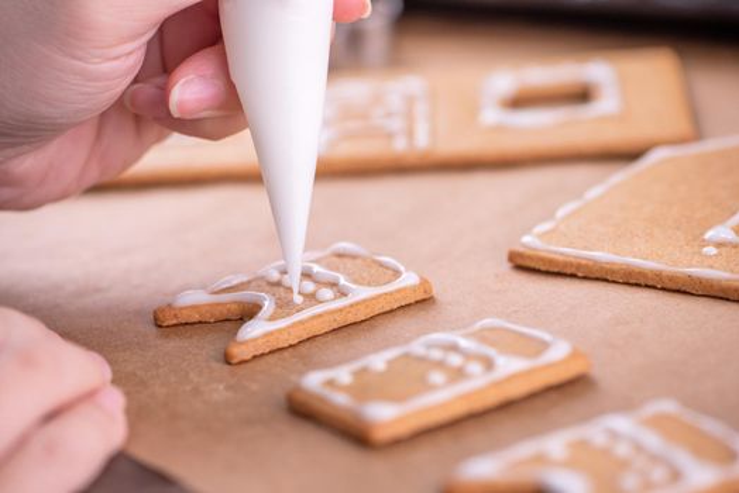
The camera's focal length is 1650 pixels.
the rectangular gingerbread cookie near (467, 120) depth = 15.7 inches
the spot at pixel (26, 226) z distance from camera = 14.5 inches
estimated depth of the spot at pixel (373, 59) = 19.9 inches
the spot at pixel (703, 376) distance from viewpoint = 10.3 inches
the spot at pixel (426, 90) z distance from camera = 16.7 inches
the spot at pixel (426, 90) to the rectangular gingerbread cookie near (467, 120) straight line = 1.1 inches
